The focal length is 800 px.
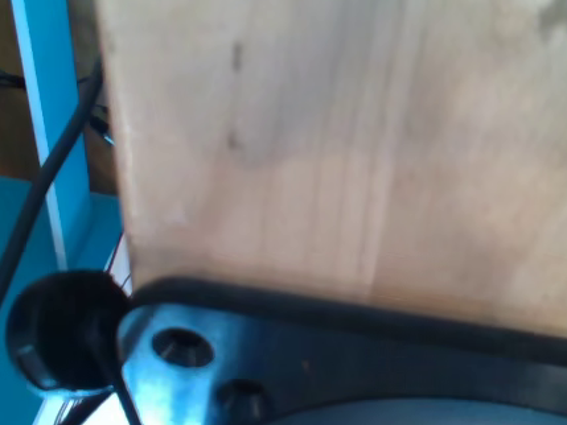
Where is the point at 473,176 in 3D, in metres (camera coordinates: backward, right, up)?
(-0.121, 0.029, 0.005)

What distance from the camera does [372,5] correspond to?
0.348 feet

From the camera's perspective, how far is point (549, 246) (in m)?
0.128

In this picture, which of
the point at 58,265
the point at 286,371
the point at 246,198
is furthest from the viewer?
the point at 58,265

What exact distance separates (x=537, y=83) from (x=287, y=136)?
0.036 metres

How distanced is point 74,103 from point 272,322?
115.0cm

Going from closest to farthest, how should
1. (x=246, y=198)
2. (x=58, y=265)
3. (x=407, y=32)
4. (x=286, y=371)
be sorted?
(x=407, y=32) < (x=246, y=198) < (x=286, y=371) < (x=58, y=265)

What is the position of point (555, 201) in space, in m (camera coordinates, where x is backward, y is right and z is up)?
(-0.122, 0.041, 0.002)

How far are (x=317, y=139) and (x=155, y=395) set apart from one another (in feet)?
0.235

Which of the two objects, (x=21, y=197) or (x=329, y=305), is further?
(x=21, y=197)

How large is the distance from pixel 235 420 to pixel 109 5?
0.086 m

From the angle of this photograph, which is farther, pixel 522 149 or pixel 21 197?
pixel 21 197

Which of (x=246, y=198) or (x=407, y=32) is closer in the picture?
(x=407, y=32)

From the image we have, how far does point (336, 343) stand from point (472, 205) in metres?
0.037

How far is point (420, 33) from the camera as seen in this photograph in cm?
10.7

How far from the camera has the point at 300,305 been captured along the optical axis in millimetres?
144

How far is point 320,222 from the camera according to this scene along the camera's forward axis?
0.132 metres

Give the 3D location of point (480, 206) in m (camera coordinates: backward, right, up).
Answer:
(-0.125, 0.030, 0.001)

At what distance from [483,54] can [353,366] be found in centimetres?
6.4

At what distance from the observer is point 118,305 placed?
0.164 meters

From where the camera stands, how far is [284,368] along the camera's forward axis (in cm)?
15.1

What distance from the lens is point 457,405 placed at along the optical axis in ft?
0.449

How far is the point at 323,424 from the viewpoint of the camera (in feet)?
0.466
